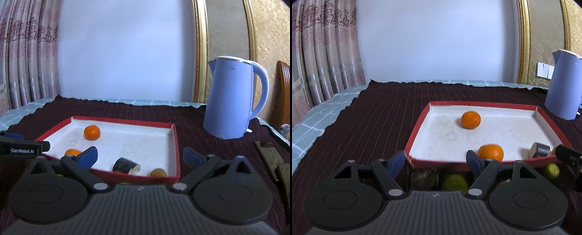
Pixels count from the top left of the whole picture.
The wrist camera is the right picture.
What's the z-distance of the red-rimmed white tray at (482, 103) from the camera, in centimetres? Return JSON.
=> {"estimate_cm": 33.2}
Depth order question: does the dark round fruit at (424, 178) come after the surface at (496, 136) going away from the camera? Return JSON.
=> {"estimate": false}
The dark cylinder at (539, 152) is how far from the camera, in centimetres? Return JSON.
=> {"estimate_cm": 17.6}
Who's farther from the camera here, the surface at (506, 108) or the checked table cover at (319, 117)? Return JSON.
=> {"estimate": "checked table cover at (319, 117)"}
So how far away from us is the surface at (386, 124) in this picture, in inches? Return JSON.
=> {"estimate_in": 13.0}
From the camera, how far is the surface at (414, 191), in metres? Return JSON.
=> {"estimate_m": 0.062}
